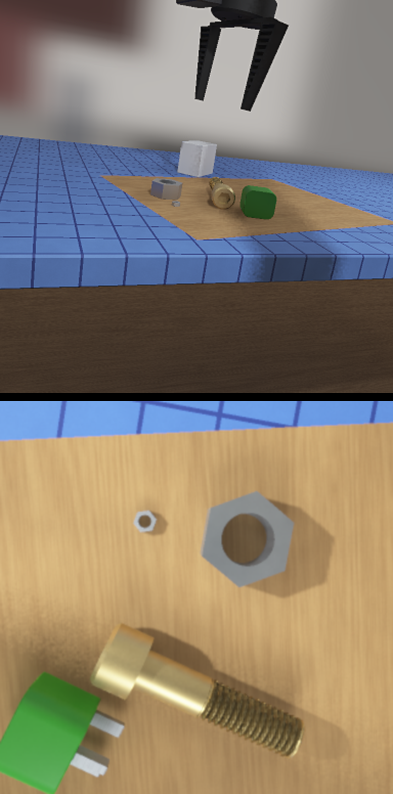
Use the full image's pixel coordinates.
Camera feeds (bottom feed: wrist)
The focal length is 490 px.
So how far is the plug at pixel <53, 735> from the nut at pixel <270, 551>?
About 125 mm.
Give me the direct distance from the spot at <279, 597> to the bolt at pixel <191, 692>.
About 64 mm.
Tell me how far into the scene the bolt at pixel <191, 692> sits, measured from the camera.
About 226 mm.
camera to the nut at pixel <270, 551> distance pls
About 225 mm.
